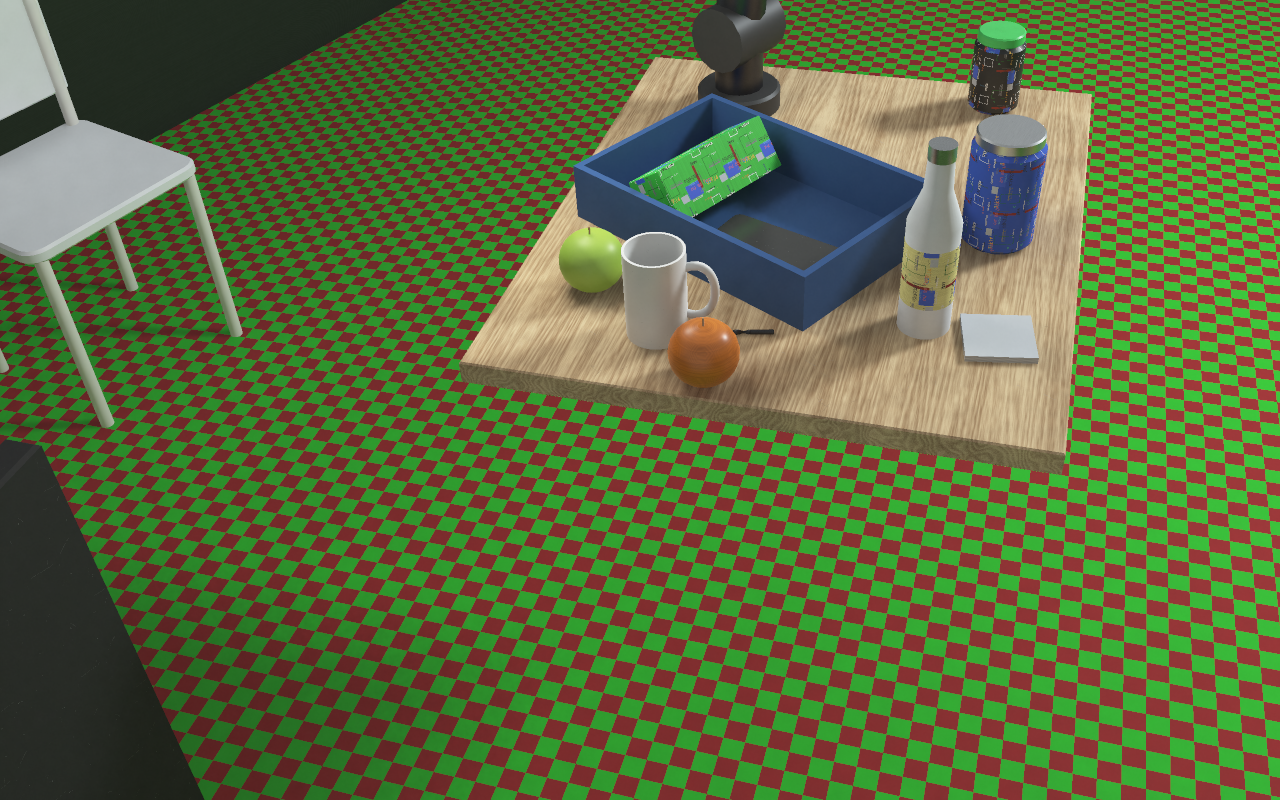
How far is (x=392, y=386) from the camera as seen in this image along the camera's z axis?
2916 millimetres

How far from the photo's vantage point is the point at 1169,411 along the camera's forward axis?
8.937 feet

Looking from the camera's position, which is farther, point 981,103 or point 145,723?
point 981,103

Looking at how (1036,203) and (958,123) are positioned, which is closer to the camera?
(1036,203)

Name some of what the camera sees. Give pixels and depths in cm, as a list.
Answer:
- tile (998,338): 144.9 cm
- bottle (931,248): 138.9 cm

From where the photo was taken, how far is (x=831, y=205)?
5.540 ft

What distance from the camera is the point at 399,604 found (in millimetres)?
2416

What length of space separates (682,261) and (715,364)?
0.419 feet

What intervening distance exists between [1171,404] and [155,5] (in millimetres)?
2939

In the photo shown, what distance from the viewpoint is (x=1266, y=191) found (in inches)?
132.30

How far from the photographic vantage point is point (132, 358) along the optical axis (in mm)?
3044

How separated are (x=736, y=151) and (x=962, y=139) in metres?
0.360

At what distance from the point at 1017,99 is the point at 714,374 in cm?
77.3

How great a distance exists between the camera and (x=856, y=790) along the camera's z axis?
81.36 inches

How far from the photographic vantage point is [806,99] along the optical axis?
1.924m

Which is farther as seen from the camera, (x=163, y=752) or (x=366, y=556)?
(x=366, y=556)

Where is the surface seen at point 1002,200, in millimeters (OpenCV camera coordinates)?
(428, -235, 1534)

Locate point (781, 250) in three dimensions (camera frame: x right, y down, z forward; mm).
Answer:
(174, -184, 1599)
